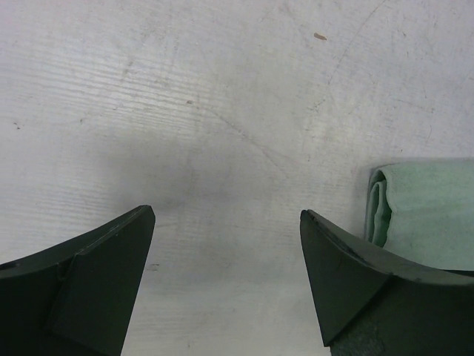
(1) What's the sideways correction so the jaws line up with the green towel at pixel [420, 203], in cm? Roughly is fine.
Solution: Seen from the wrist camera, the green towel is offset from the fingertips by 20 centimeters right.
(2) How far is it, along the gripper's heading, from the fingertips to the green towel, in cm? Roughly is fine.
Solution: Ignoring sideways offset, the green towel is ahead of the fingertips along the tool axis by 9 centimeters.
